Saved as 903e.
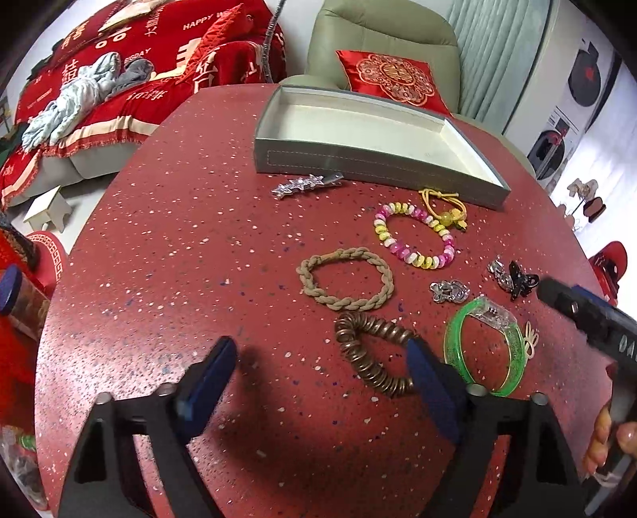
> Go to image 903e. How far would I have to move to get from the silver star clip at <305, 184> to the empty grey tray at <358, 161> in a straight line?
approx. 0.054 m
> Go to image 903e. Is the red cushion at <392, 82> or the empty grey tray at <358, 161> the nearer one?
the empty grey tray
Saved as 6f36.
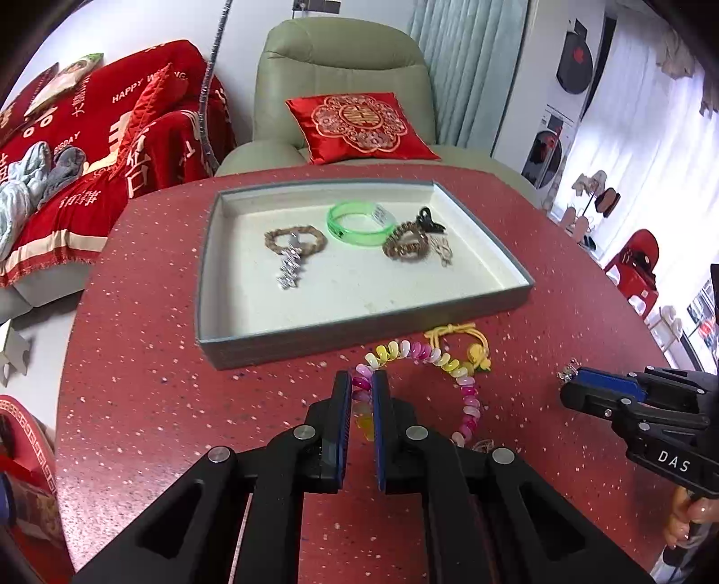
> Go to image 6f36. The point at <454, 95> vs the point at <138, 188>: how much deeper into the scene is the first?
approx. 0.445 m
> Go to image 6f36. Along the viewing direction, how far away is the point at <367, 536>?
approx. 0.119 m
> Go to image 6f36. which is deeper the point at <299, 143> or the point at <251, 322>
the point at <299, 143>
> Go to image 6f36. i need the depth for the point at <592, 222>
approx. 1.564 m
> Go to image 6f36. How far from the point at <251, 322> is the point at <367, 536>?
approx. 0.171 m
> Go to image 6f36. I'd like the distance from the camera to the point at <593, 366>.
approx. 0.221 m
